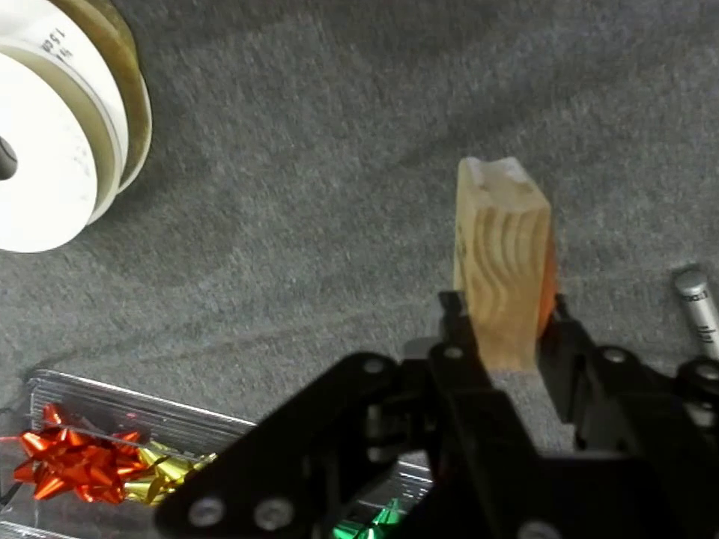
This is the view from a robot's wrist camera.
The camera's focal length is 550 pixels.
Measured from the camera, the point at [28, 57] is 21.8 cm away.
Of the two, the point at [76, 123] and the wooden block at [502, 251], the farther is the point at [76, 123].
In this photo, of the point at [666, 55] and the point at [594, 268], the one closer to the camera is the point at [666, 55].
